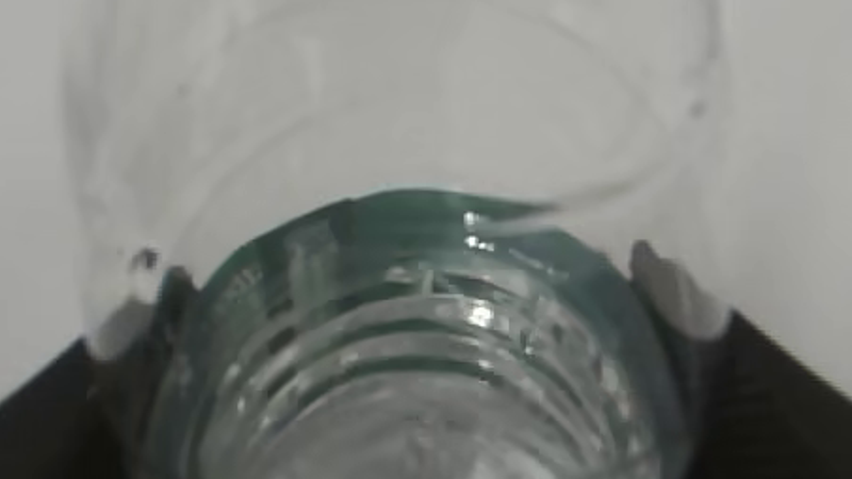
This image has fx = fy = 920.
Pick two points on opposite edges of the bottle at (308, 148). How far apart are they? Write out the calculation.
True size ≈ 18.3 cm
Edges: (72, 148), (717, 148)
Apparent size = 717 - 72 = 645 px
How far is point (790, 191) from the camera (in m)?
0.222
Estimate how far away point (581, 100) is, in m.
0.262
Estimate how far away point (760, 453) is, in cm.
7.8
